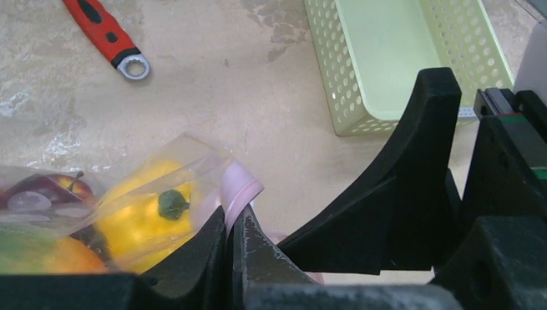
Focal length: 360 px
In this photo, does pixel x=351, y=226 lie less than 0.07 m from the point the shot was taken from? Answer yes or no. no
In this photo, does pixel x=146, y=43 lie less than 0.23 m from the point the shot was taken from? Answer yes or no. no
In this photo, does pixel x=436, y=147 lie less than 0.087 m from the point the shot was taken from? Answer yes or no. no
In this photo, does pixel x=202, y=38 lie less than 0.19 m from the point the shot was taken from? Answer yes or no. no
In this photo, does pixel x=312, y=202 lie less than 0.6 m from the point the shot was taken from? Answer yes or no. yes
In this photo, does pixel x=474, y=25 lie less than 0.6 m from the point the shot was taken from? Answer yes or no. yes
